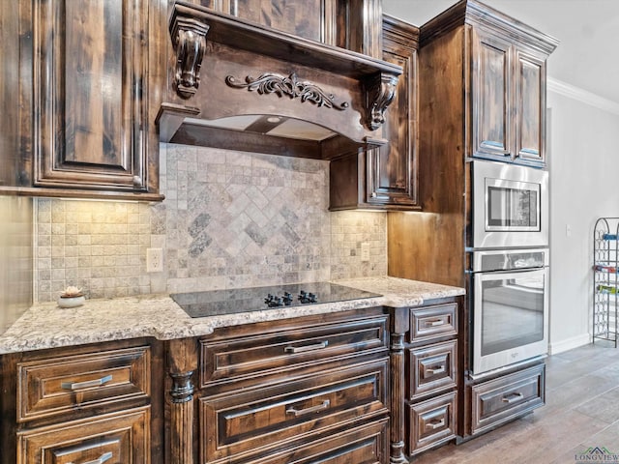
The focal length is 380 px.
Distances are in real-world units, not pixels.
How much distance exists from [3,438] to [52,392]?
0.58ft

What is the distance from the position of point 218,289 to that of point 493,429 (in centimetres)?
198

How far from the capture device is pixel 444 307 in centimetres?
220

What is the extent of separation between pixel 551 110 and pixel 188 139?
379 centimetres

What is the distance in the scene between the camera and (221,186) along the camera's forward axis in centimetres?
220

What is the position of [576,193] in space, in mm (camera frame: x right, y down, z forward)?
(2985, -426, 4223)

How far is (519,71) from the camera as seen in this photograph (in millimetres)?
2537

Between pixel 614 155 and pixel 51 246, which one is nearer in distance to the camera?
pixel 51 246

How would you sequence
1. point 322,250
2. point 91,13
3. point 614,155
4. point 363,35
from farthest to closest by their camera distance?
point 614,155 > point 322,250 > point 363,35 > point 91,13

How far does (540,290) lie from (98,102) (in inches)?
112

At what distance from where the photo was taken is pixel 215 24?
158 cm

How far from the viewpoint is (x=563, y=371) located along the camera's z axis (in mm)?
3529

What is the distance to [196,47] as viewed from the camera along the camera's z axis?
5.08 feet

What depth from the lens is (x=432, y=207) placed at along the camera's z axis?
8.06ft

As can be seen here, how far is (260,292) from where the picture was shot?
2135 mm

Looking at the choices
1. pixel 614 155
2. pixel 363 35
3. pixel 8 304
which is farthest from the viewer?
pixel 614 155

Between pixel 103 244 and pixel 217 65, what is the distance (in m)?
1.04

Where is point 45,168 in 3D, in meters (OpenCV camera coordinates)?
(-1.04, -0.25, 1.49)

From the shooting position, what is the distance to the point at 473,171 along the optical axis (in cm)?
225

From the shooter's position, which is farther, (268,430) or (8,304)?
(268,430)

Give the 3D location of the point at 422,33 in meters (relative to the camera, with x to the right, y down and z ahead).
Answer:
(0.74, -1.31, 2.50)

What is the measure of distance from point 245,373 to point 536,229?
2148 mm

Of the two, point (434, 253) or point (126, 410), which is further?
point (434, 253)
